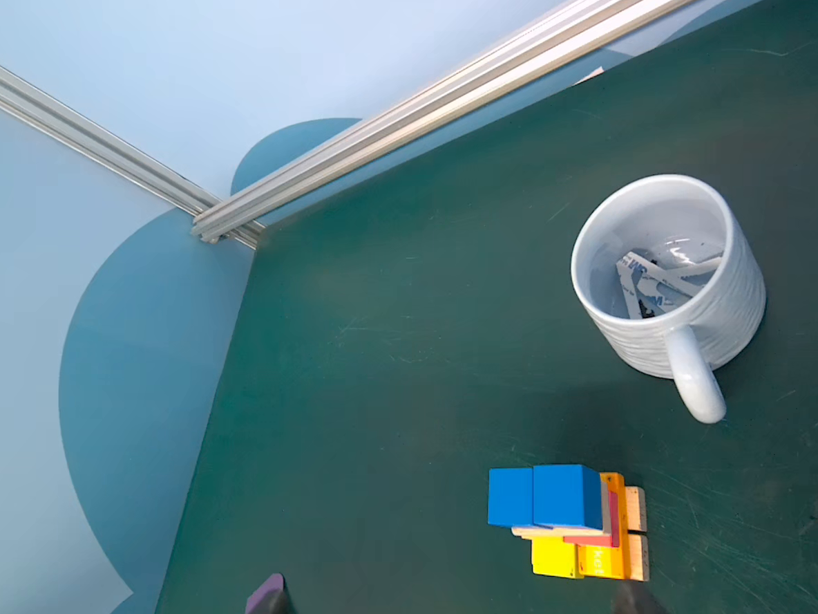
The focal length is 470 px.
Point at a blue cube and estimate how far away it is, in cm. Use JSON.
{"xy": [569, 507], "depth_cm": 24.8}
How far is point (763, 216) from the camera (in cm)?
31.6
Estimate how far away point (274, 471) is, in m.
0.57
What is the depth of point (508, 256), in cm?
44.6
